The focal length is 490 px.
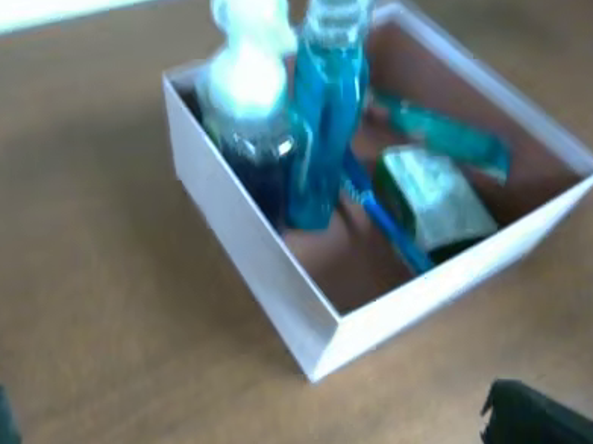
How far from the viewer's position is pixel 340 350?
0.887 feet

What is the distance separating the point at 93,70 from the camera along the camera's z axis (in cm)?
44.4

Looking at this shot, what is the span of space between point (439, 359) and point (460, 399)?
0.085 ft

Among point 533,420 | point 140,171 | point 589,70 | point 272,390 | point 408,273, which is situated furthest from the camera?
point 589,70

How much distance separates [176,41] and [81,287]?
0.898 ft

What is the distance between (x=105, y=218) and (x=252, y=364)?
15.3 centimetres

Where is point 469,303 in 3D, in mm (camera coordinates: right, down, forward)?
(116, 56, 341)

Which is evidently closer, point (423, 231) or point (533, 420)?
point (533, 420)

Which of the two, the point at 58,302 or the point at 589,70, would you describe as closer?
the point at 58,302

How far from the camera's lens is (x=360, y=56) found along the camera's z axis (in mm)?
264

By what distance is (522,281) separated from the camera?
35.6 centimetres

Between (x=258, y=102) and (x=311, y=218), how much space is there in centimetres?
10.7

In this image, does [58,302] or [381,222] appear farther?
[381,222]

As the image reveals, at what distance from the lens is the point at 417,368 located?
31.1cm

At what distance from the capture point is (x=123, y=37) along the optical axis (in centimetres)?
47.5

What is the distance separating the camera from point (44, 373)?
282 millimetres

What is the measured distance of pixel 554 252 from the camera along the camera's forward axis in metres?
0.373

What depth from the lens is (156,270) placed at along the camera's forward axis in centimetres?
33.1

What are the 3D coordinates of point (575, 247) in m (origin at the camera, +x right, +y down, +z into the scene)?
(0.204, 0.019, 0.377)

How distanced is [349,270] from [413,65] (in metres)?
0.169

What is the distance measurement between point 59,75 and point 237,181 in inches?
10.87

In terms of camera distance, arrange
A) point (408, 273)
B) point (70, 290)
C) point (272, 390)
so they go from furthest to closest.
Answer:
point (408, 273)
point (70, 290)
point (272, 390)

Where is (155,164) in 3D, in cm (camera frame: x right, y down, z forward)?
(-11.2, -4.6, 38.5)
